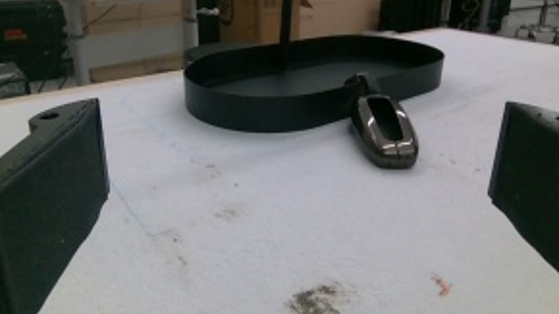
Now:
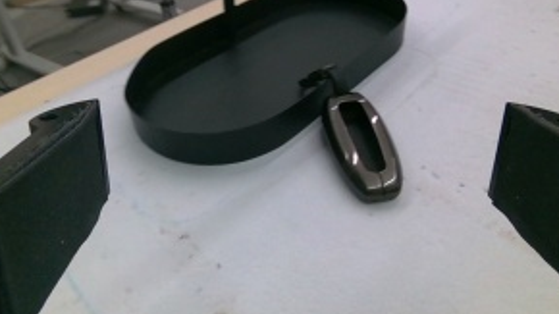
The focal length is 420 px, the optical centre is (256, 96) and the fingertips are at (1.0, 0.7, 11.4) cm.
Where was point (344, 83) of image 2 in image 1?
[376, 89]
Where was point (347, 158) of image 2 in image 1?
[369, 131]
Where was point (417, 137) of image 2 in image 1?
[440, 138]
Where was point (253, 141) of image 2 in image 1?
[287, 119]
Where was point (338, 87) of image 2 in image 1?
[369, 89]
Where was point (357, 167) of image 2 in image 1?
[377, 137]
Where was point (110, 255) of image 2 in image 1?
[144, 167]
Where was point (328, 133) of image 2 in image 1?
[355, 122]
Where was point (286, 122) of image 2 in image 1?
[319, 112]
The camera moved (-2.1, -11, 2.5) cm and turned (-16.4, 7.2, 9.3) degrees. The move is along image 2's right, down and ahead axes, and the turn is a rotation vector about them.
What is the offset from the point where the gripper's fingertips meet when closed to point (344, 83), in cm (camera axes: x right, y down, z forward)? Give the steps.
In image 1: (376, 89)
Lens distortion: small
With the camera's turn undone = (376, 89) rotated by (16.4, -7.2, -9.3) degrees = (313, -49)
Parallax in y = -49 - 83 = -132 px
Pixels from centre = -49 - 96 = -145 px
Depth = (focal length · move down - pixels from centre · move ahead) / parallax = (420 · (-11) - (-145) · 2.5) / (-132) = (-4620 - (-362.5)) / (-132) = -4257.5 / (-132) = 32.3 cm
Right of the camera = (x - centre x) · depth / focal length = (344 - 256) · 32.3 / 420 = 6.8 cm
Down from the camera = (y - centre y) · depth / focal length = (83 - 96) · 32.3 / 420 = -1.0 cm
From the fingertips = (right, down, depth) - fingertips = (6.8, -1.0, 32.3) - (1.0, 0.7, 11.4) = (5.8, -1.7, 20.9) cm
Between the fingers? no
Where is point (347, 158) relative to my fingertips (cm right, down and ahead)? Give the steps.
In image 1: (369, 131)
Lens distortion: small
With the camera's turn undone = (369, 131) rotated by (16.4, -7.2, -9.3) degrees = (310, -4)
Parallax in y = -4 - 158 = -162 px
Pixels from centre = -4 - 96 = -100 px
Depth = (focal length · move down - pixels from centre · move ahead) / parallax = (420 · (-11) - (-100) · 2.5) / (-162) = (-4620 - (-250)) / (-162) = -4370 / (-162) = 27.0 cm
Right of the camera = (x - centre x) · depth / focal length = (347 - 256) · 27.0 / 420 = 5.8 cm
Down from the camera = (y - centre y) · depth / focal length = (158 - 96) · 27.0 / 420 = 4.0 cm
From the fingertips = (right, down, depth) - fingertips = (5.8, 4.0, 27.0) - (1.0, 0.7, 11.4) = (4.8, 3.3, 15.6) cm
Between the fingers? no
